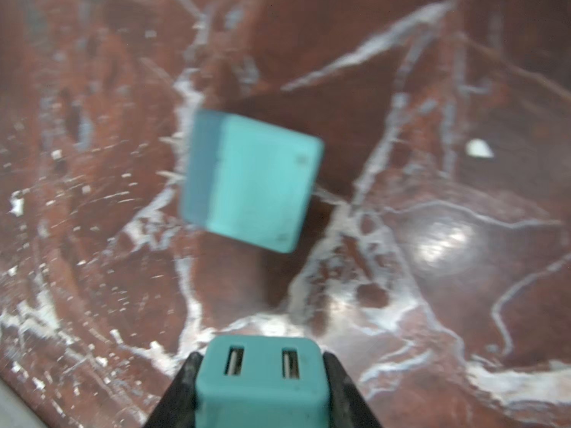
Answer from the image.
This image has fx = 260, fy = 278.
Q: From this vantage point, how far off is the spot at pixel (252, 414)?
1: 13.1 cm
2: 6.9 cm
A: 2
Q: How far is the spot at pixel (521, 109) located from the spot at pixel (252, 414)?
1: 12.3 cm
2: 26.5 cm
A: 1
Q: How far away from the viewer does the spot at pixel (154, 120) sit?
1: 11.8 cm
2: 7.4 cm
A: 1
